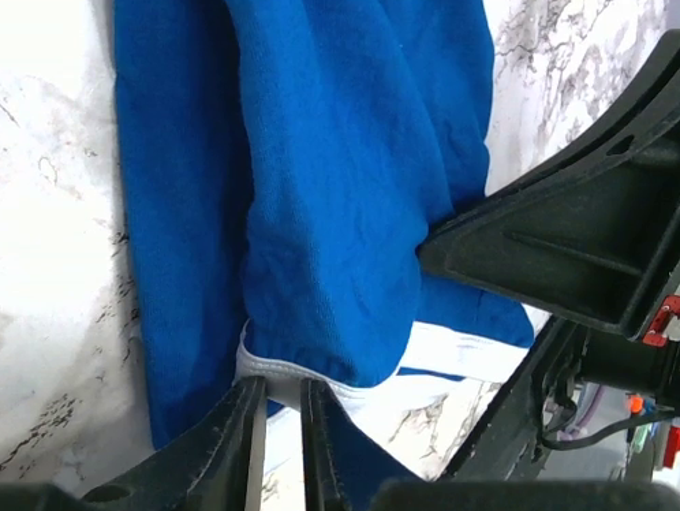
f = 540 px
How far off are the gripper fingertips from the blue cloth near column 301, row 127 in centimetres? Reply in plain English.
Something like 7.0 cm.
